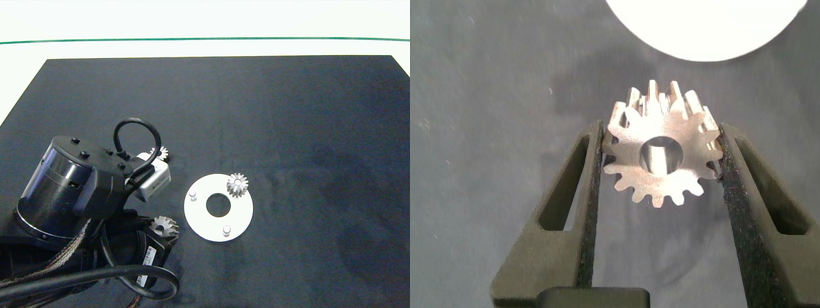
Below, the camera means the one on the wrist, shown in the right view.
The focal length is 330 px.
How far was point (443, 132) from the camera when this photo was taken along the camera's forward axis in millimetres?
198

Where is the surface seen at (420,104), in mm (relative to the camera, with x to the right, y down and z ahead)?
(-112, -28, 193)

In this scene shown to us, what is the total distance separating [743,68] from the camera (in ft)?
0.661

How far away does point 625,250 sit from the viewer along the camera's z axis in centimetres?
22.8

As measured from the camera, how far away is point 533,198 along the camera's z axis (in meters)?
0.212

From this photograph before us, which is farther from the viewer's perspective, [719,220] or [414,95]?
[719,220]

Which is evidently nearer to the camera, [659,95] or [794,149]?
[659,95]

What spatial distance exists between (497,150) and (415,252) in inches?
3.40

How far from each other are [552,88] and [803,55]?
0.160 metres

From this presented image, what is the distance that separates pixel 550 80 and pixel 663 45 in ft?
0.229

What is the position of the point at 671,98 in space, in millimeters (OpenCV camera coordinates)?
(20, -19, 112)

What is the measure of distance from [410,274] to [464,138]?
9.8 centimetres

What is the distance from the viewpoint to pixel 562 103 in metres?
0.199

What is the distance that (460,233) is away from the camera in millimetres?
215

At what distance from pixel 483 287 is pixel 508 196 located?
67 millimetres

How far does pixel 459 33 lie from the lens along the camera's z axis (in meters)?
0.185

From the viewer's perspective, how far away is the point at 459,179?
0.206m

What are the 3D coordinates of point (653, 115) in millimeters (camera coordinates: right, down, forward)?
(13, -13, 107)

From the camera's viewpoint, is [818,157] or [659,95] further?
[818,157]

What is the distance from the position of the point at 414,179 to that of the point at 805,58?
0.836 ft

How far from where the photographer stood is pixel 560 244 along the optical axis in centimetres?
7.4

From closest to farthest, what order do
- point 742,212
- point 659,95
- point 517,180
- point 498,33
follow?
point 742,212 < point 659,95 < point 498,33 < point 517,180

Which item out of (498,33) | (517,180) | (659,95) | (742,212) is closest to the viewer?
(742,212)
